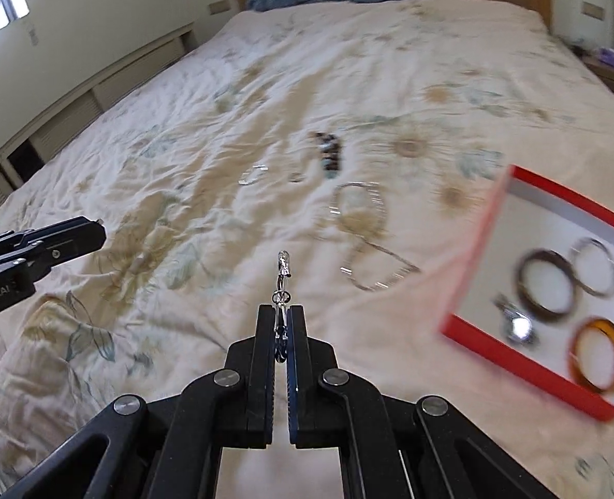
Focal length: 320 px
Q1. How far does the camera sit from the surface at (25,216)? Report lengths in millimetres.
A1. About 529 millimeters.

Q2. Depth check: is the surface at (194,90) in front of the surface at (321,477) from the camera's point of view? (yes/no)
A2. no

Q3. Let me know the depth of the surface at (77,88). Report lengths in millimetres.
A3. Somewhere near 1179 millimeters.

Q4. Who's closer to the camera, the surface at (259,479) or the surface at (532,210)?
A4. The closer one is the surface at (259,479).

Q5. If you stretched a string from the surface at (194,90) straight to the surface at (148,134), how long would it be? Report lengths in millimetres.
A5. Approximately 243 millimeters.

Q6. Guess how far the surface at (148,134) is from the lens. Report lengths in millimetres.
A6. Approximately 638 millimeters.

